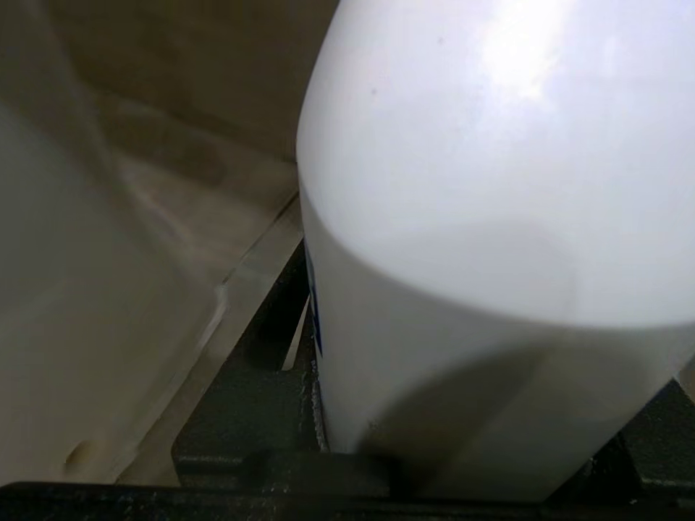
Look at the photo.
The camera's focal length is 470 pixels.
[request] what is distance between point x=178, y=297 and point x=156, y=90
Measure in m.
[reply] It comes to 0.266 m.
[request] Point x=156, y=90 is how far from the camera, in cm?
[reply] 47.2 cm, roughly.
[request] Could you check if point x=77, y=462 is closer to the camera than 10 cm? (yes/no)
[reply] no
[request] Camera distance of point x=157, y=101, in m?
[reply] 0.484 m from the camera.
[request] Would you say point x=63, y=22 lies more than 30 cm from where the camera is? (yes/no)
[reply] yes
